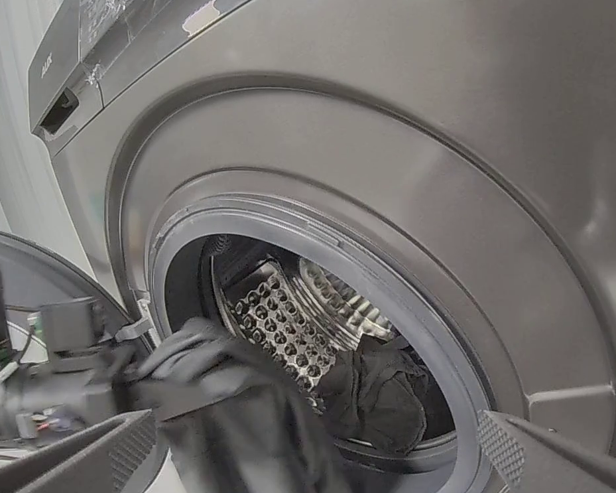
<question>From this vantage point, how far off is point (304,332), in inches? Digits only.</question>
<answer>24</answer>
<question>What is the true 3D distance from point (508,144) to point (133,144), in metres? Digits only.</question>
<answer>0.24</answer>
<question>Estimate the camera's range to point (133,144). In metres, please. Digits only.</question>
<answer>0.23</answer>
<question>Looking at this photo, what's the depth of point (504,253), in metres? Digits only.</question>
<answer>0.12</answer>
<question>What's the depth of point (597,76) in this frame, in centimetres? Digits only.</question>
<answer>8</answer>
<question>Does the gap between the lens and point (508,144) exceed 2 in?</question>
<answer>yes</answer>
